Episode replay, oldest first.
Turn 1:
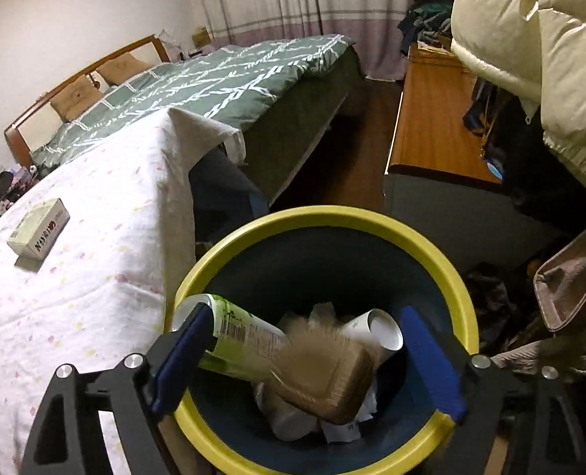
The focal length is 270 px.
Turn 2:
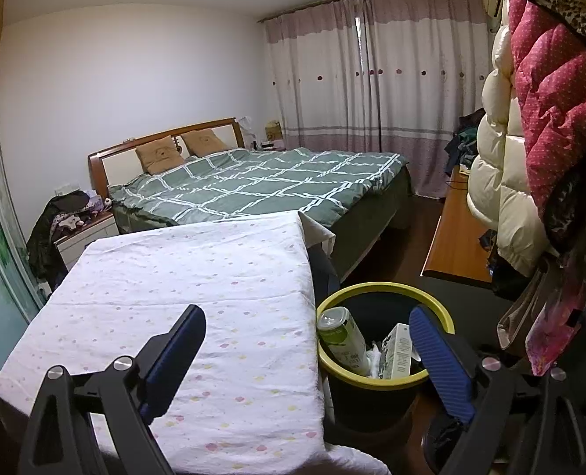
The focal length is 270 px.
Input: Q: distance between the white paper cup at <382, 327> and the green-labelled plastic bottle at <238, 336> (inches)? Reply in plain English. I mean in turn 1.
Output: Roughly 6.1 in.
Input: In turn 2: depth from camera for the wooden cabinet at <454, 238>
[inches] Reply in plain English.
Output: The depth is 33.3 in.
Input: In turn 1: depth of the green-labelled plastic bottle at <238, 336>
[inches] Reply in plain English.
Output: That's 6.9 in.
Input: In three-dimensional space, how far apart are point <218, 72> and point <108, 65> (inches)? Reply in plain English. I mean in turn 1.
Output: Somewhere around 61.0 in.
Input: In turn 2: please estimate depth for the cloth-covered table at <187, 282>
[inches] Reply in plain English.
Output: I'd estimate 18.7 in.
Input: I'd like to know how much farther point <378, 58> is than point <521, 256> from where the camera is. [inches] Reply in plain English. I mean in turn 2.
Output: By about 85.0 in.
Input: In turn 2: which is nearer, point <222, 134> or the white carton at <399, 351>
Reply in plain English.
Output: The white carton at <399, 351> is in front.
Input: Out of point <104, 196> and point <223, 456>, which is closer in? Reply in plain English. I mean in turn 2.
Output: Closer: point <223, 456>
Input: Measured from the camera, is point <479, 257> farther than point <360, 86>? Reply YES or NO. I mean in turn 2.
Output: NO
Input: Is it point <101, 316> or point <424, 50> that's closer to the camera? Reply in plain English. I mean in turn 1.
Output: Point <101, 316> is closer.
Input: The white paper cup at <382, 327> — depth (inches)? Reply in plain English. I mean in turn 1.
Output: I'd say 10.2 in.
